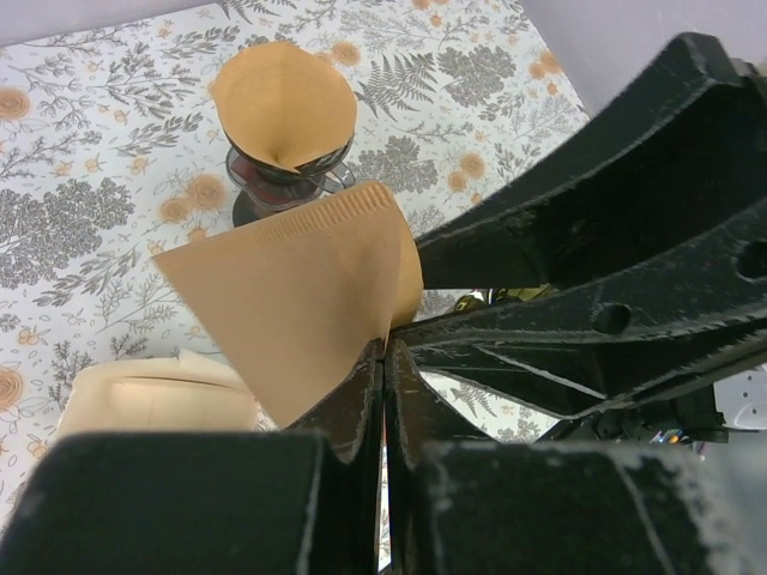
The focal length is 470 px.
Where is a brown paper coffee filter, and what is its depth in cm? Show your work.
Position in the image: (285, 107)
Endpoints: (255, 46), (313, 159)
Size in pixels = sqrt((313 - 255)^2 + (159 - 46)^2) = 127 px
Physical size: about 10.0 cm
Distance = focal length * physical size / size in pixels = 470 * 10.0 / 127 = 37.0 cm
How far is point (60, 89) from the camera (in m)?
0.521
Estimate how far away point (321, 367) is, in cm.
17.0
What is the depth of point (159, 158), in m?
0.539
